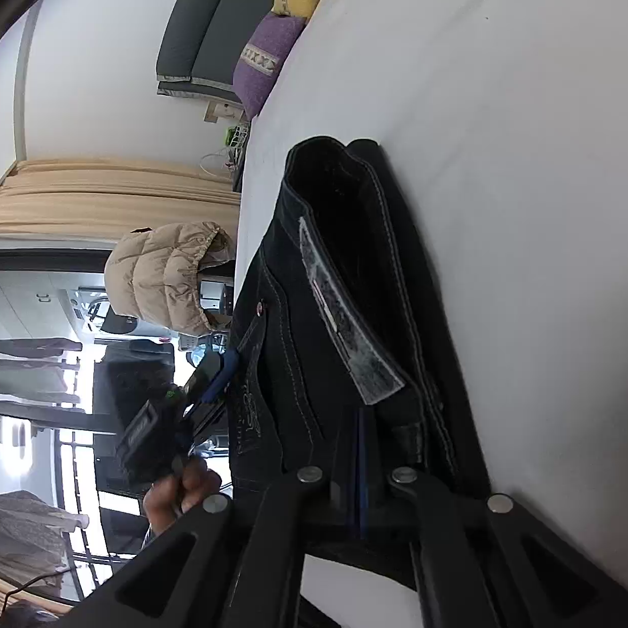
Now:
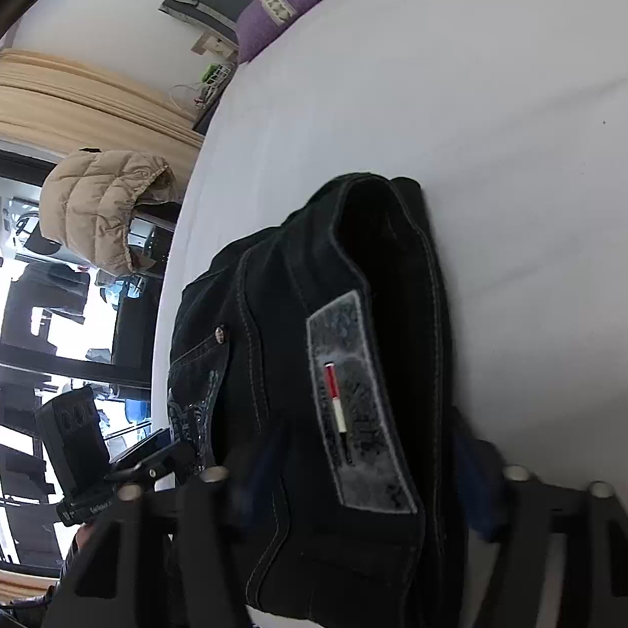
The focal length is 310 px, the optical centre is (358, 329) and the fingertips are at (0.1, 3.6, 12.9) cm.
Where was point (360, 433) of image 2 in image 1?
[341, 324]
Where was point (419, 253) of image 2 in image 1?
[367, 177]
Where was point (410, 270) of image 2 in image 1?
[364, 191]
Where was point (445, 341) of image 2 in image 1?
[398, 228]
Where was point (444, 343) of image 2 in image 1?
[396, 229]
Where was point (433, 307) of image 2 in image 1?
[381, 207]
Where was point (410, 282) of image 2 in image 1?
[366, 200]
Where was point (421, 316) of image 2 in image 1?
[380, 219]
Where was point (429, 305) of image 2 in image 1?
[378, 207]
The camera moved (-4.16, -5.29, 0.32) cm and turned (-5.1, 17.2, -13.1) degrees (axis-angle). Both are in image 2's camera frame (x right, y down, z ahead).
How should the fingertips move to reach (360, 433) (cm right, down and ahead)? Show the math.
Match in image 1: (341, 324)
Lens distortion: small
Without the rotation = (341, 324) rotated by (5.1, -17.2, 13.1) degrees = (249, 280)
Parallax in y = 280 − 433 = -153 px
Pixels from centre = 280 − 329 = -49 px
Depth = (focal length × move down − pixels from centre × move ahead) / parallax = (310 × (-5.29) − (-49) × 0.32) / (-153) = (-1639.9 − (-15.68)) / (-153) = -1624.22 / (-153) = 10.6 cm
Right of the camera = (x − centre x) × depth / focal length = (360 − 358) × 10.6 / 310 = 0.1 cm
Down from the camera = (y − centre y) × depth / focal length = (433 − 329) × 10.6 / 310 = 3.6 cm
Offset = (right, down, depth) − fingertips = (0.1, 3.6, 10.6) − (0.1, 3.6, 12.9) = (0.0, 0.0, -2.3) cm
Is that point where the fingertips would close? yes
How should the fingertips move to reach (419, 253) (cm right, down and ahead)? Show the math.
Match in image 1: (367, 177)
Lens distortion: too large to triangulate
Estimated depth ≈ 11.9 cm
Right of the camera = (x − centre x) × depth / focal length = (419 − 358) × 11.9 / 310 = 2.3 cm
Down from the camera = (y − centre y) × depth / focal length = (253 − 329) × 11.9 / 310 = -2.9 cm
Offset = (right, down, depth) − fingertips = (2.3, -2.9, 11.9) − (0.1, 3.6, 12.9) = (2.2, -6.5, -1.0) cm
Is that point where the fingertips would close? no
